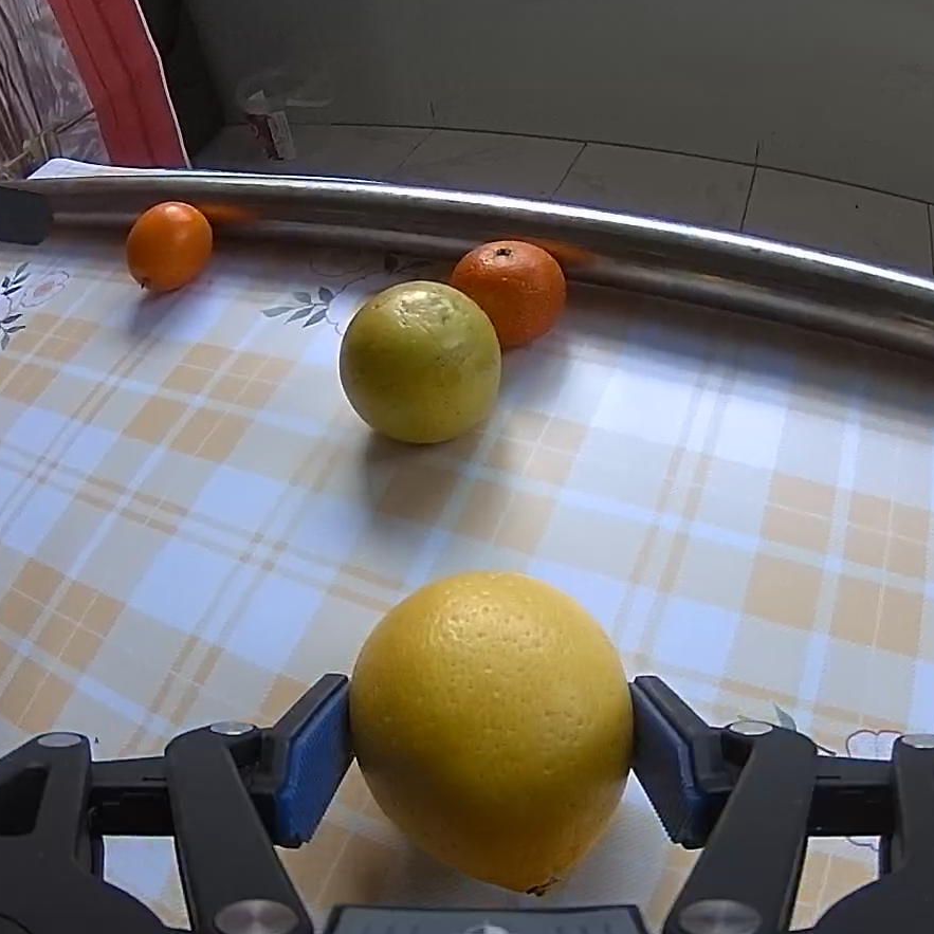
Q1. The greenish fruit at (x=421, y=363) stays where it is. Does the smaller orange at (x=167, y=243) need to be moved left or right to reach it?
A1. right

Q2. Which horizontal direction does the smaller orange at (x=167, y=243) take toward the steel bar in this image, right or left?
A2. right

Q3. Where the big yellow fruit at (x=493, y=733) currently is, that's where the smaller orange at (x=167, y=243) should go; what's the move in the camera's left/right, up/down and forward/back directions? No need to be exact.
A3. 13 cm to the right, then 14 cm down, then 18 cm back

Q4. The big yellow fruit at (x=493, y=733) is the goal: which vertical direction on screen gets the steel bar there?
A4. down

